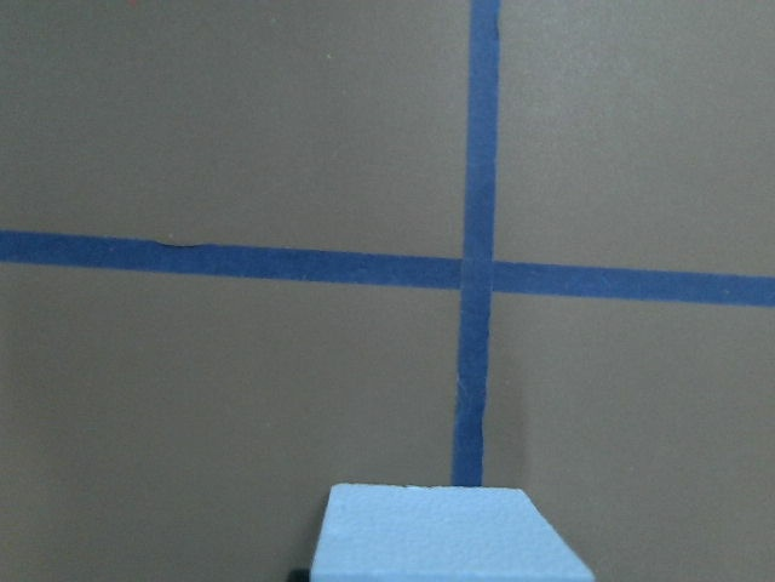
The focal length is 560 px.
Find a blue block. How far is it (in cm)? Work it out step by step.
Position in the image: (385, 532)
Edge pixels: (321, 532), (556, 532)
Apparent size = 556 - 321 = 235 px
Physical size ≈ 5.8 cm
Distance from the camera = focal length · physical size / apparent size = 560 · 5.8 / 235 = 13.8 cm
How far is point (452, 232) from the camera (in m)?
0.182
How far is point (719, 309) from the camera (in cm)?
18.4
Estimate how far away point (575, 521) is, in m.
0.179
